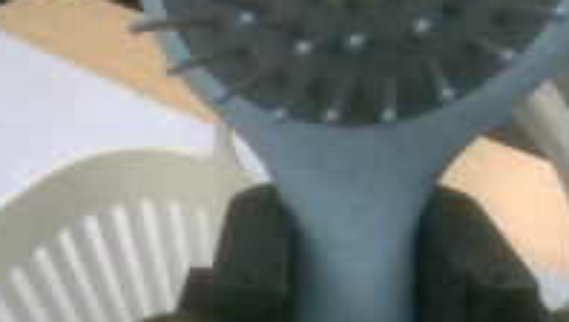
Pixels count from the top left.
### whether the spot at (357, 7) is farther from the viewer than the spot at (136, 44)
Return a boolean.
False

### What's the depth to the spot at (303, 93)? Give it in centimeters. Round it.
Approximately 9 centimeters

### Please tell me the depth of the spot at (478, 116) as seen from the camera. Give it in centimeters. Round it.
Approximately 9 centimeters

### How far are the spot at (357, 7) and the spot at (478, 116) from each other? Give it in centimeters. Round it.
Approximately 2 centimeters

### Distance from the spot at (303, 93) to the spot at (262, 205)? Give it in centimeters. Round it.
Approximately 2 centimeters

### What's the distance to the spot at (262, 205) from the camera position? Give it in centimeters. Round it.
Approximately 10 centimeters

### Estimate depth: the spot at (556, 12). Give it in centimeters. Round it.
Approximately 8 centimeters

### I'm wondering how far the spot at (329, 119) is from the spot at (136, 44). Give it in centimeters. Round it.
Approximately 38 centimeters

